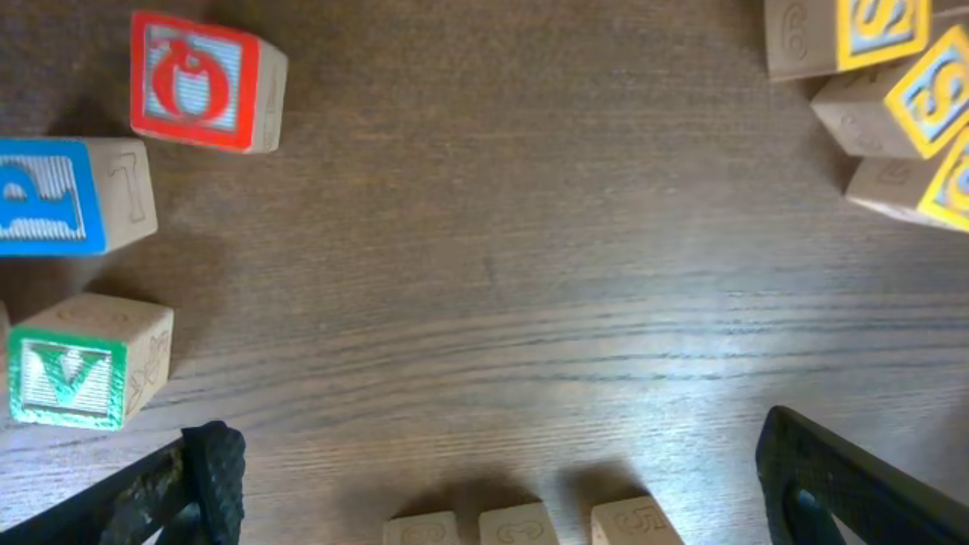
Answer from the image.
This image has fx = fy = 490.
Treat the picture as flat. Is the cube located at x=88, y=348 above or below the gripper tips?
Above.
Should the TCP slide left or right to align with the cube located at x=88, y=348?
Left.
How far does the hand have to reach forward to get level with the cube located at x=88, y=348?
0.046 meters.
